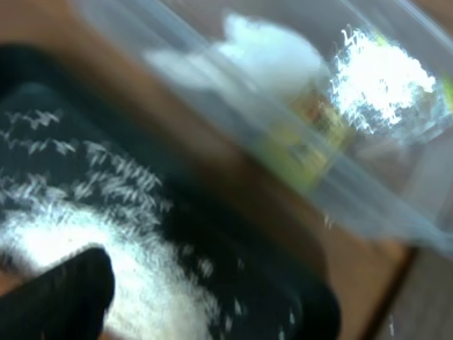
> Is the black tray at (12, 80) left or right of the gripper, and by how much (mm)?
Left by 176mm.
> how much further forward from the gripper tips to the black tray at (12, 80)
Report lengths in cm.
16.0cm.
